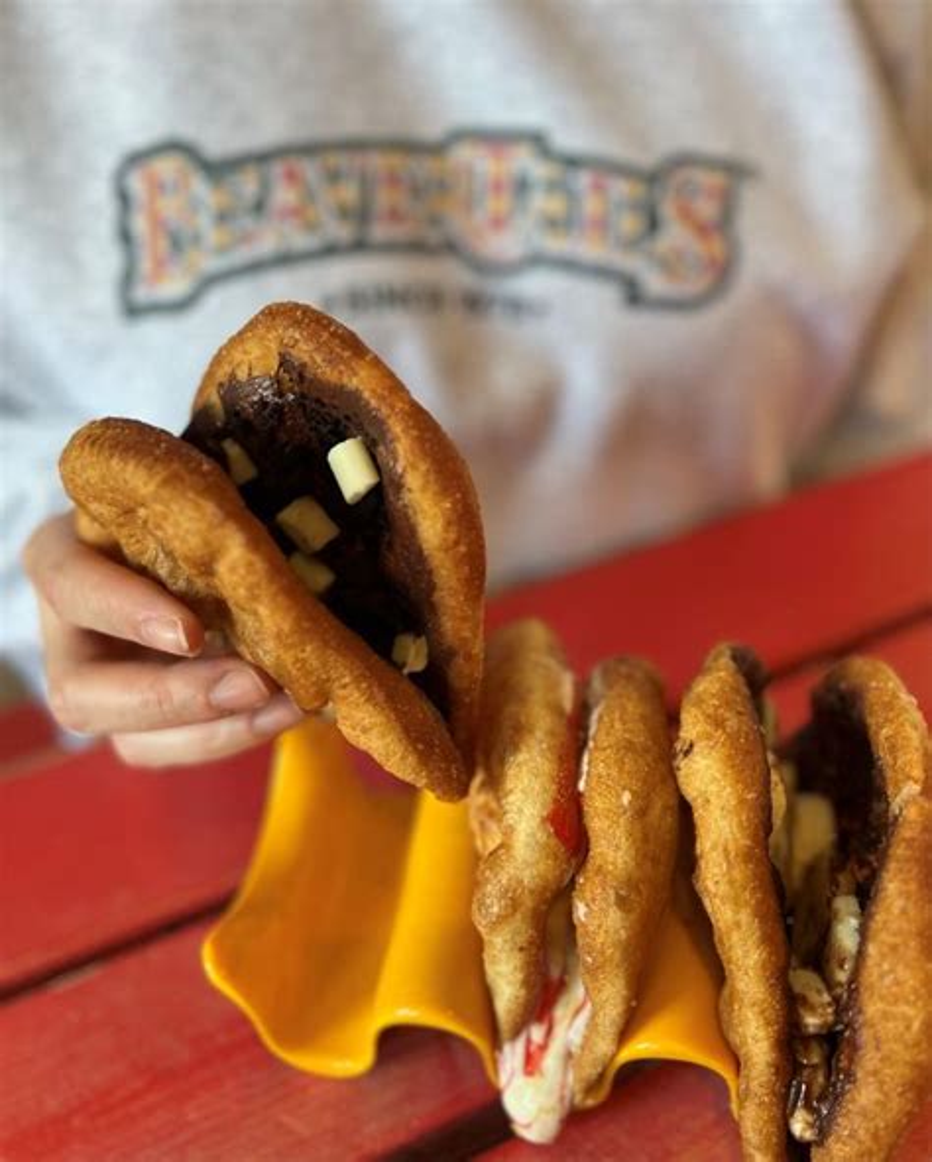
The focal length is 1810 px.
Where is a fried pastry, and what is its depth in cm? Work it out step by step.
Pixel: (545, 850)
Endpoints: (553, 638), (553, 1137)
Span in pixels = 1137 − 638 = 499 px
Real span ≈ 12.0 cm
Depth = focal length × real span ÷ span in pixels = 1810 × 12.0 ÷ 499 = 43.5 cm
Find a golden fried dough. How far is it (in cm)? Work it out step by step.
Pixel: (372, 543)
Endpoints: (199, 390), (470, 759)
Span in pixels = √((470 − 199)² + (759 − 390)²) = 458 px
Real span ≈ 10.5 cm
Depth = focal length × real span ÷ span in pixels = 1810 × 10.5 ÷ 458 = 41.5 cm
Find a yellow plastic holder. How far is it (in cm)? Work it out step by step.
Pixel: (404, 930)
Endpoints: (242, 883), (718, 1029)
Span in pixels = √((718 − 242)² + (1029 − 883)²) = 498 px
Real span ≈ 13.6 cm
Depth = focal length × real span ÷ span in pixels = 1810 × 13.6 ÷ 498 = 49.4 cm
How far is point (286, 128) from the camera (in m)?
0.703
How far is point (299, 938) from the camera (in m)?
0.502
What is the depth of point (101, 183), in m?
0.680
